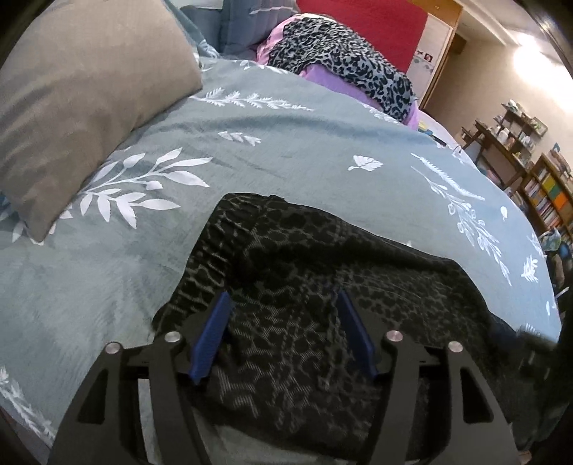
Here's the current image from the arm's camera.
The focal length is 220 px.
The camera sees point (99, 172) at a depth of 19 cm.
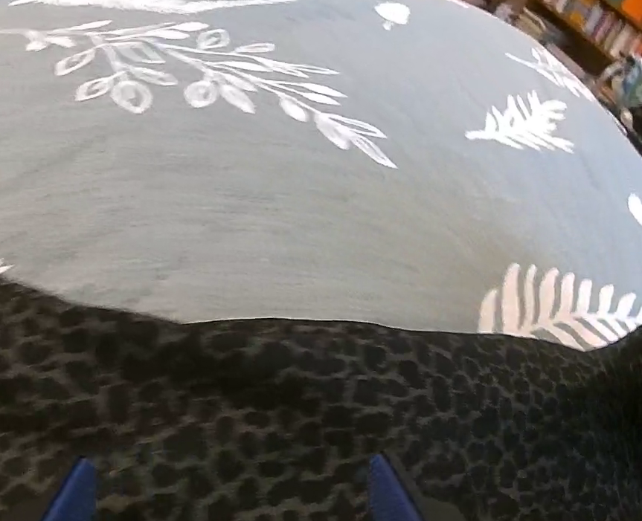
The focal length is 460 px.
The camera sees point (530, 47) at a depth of 67 cm.
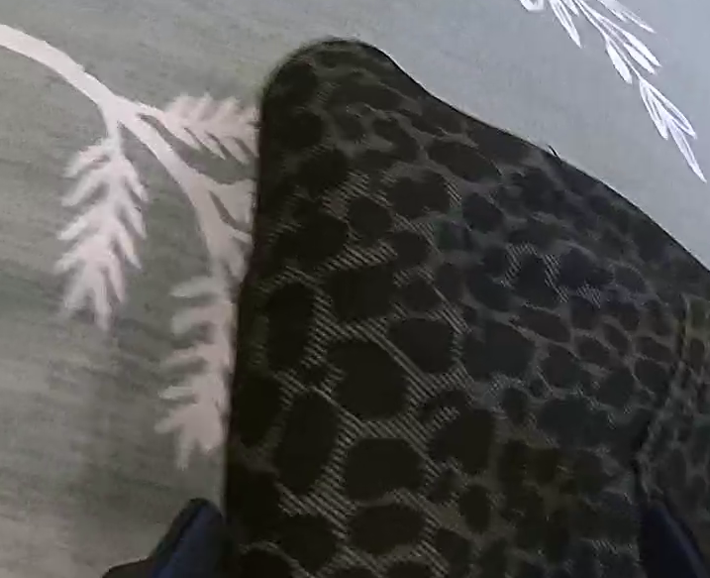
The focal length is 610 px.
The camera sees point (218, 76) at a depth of 16 cm.
